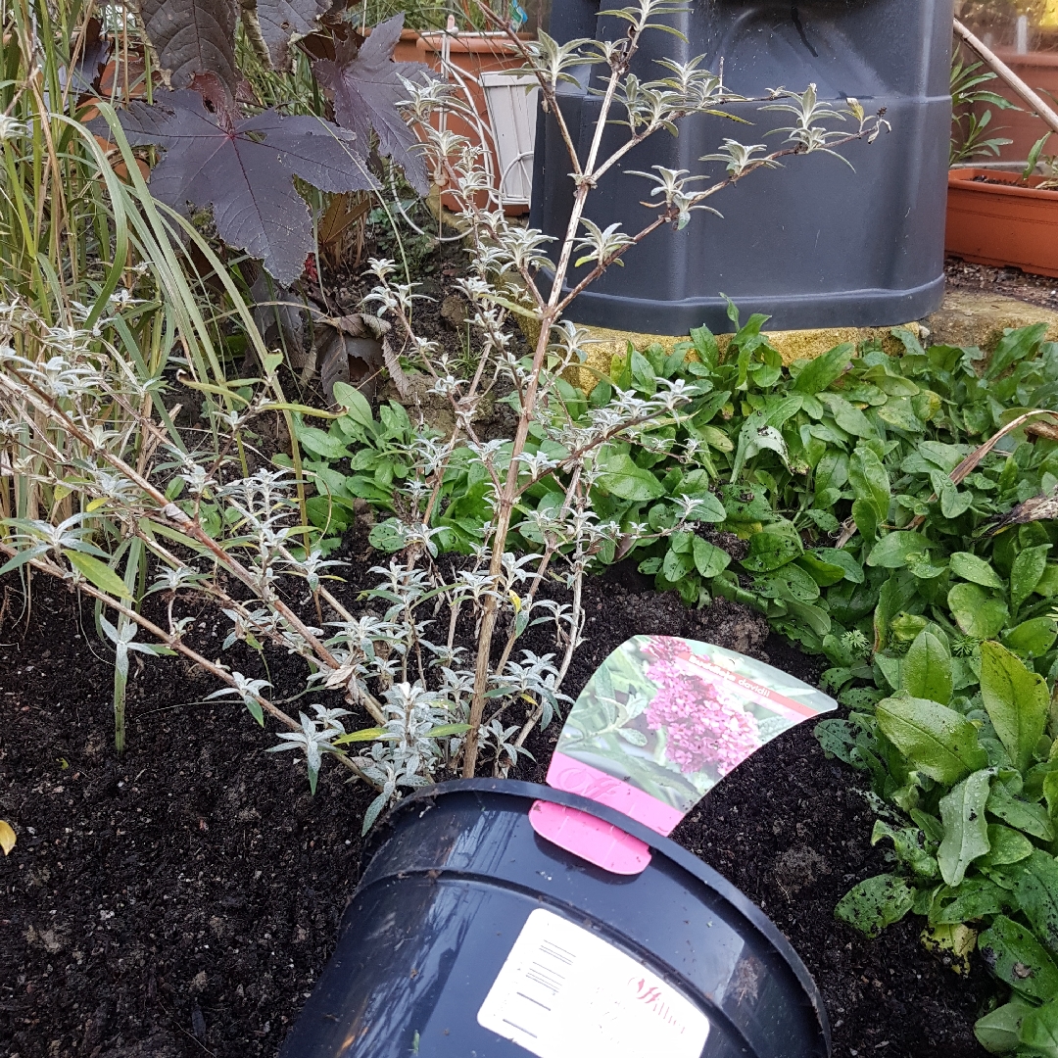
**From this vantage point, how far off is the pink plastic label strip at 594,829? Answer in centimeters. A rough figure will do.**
47 centimetres

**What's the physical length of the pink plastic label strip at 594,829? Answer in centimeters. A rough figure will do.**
6 centimetres

